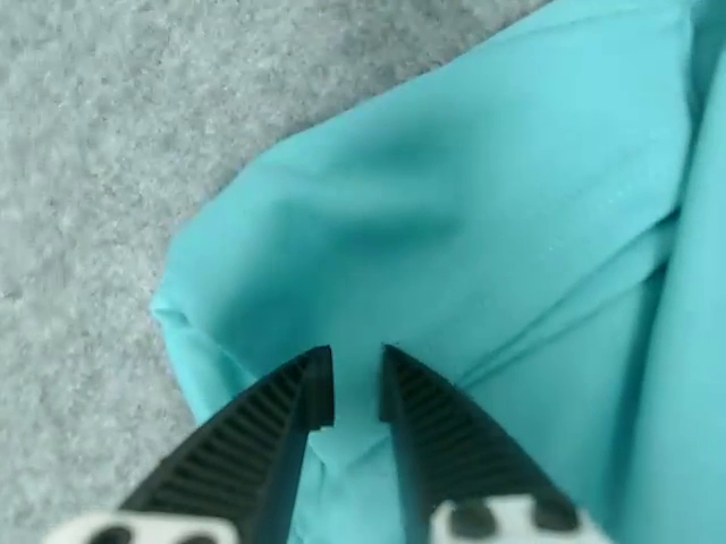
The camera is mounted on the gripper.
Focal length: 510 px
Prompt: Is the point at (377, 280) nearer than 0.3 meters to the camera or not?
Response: Yes

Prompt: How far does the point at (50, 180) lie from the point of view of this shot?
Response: 0.162 meters

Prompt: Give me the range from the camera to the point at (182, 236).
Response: 0.150 meters

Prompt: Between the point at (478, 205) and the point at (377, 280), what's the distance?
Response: 0.033 meters

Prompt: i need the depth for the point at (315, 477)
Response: 0.136 meters

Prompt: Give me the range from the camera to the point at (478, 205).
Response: 0.134 meters

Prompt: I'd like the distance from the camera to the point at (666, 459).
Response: 0.121 meters

